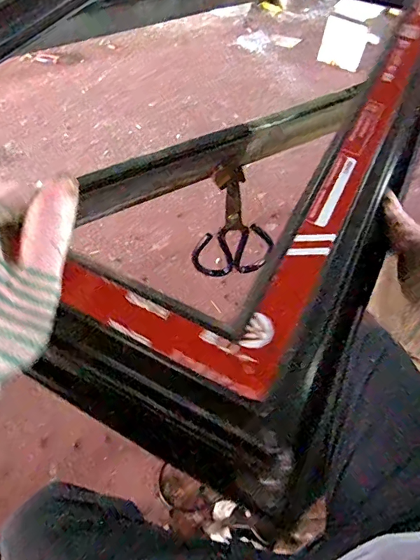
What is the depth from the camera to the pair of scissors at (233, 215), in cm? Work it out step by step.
Edge pixels: (225, 163), (225, 276)
Physical size parallel to the image plane ≈ 14.2 cm
Size in pixels = 276 − 163 = 113 px
Focal length ≈ 430 px
Distance = focal length × physical size / size in pixels = 430 × 14.2 / 113 = 54.0 cm
